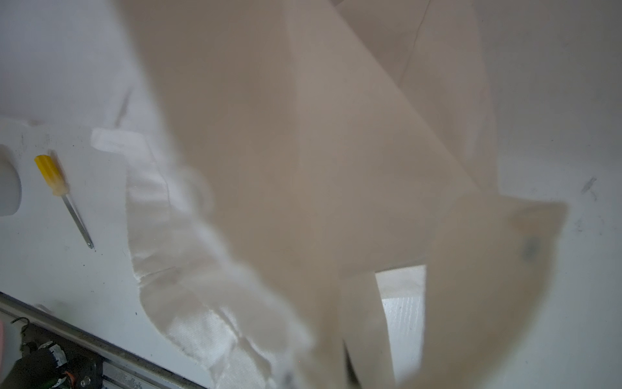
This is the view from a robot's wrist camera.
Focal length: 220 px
In camera coordinates, the spot at column 107, row 308 has a depth of 0.35 meters.
The spot at column 118, row 246 appears at a camera distance of 0.33 meters.
As the crow flies, the spot at column 88, row 353 to the spot at column 111, row 317 is 0.08 meters.
Between the spot at column 88, row 353 and the spot at column 330, row 303, the one lying at greater depth is the spot at column 88, row 353.
The spot at column 111, row 317 appears at a camera distance of 0.35 meters.
A straight line from the spot at column 63, row 59 to the spot at column 489, row 360 would be 0.66 meters long.
Between the spot at column 489, row 360 and the spot at column 63, row 59, the more distant from the lens is the spot at column 63, row 59.
